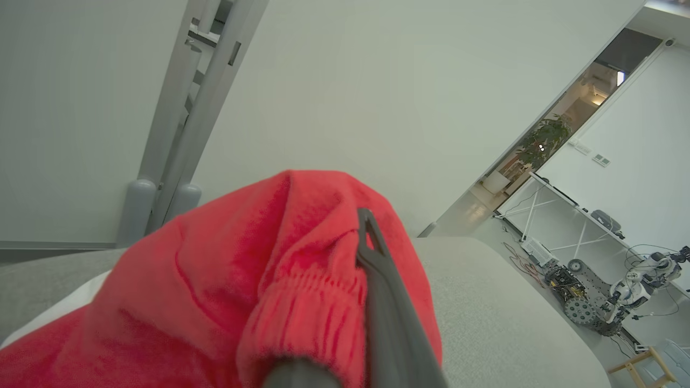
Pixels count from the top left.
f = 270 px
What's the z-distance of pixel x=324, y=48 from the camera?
Looking through the camera, pixel x=324, y=48 is about 43.7 cm away.
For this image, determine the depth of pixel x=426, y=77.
The range from the camera to pixel x=426, y=77 is 58.2 cm.
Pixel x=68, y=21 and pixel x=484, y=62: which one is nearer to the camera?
Of pixel x=68, y=21 and pixel x=484, y=62, the shallower in depth is pixel x=68, y=21.
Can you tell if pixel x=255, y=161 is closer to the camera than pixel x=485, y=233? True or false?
True.
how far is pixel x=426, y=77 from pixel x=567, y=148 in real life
Between pixel x=567, y=148 and pixel x=426, y=77, the distance is 353.6 cm.
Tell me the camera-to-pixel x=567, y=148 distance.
Pixel x=567, y=148 has a depth from the camera of 308.5 cm.
